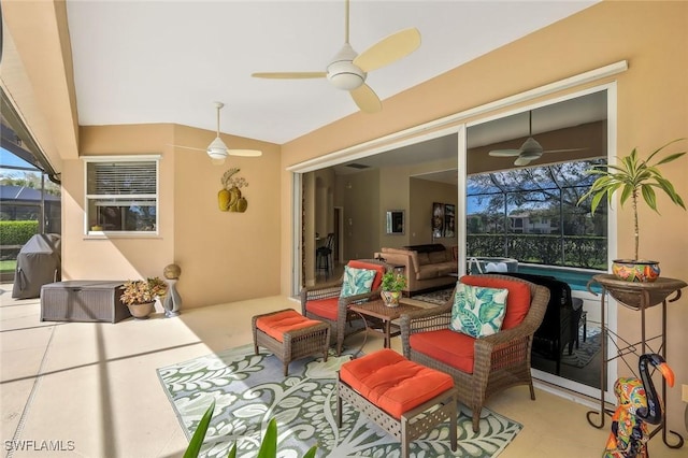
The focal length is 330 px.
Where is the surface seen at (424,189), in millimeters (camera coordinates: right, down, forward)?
(2249, -1102, 9188)

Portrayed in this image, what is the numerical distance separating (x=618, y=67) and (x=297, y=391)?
3397mm

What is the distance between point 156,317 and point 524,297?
4.76 m

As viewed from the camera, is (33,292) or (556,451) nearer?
(556,451)

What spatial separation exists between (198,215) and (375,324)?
3486mm

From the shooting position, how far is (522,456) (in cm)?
193

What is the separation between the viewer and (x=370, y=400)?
1954mm

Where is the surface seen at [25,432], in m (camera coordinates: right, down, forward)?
(-2.10, 1.34, 2.15)

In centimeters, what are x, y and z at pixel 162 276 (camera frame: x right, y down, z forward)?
(-283, 75, 511)

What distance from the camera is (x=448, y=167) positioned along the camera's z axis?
25.6 feet

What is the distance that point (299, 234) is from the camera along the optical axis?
20.1 ft

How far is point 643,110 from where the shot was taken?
2.27 meters

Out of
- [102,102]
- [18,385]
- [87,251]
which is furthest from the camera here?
[87,251]

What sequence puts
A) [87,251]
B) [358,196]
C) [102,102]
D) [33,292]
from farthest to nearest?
[358,196], [33,292], [87,251], [102,102]

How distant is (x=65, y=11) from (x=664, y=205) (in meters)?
4.57

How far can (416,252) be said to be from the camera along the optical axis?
639 centimetres

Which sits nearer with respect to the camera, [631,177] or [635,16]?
[631,177]

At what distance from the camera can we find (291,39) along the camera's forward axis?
2877 mm

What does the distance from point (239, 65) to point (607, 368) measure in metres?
4.17

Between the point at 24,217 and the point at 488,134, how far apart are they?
4.42 metres

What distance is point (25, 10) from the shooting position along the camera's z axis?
7.22 feet

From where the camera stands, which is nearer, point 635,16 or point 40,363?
point 635,16

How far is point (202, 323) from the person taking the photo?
4.51m
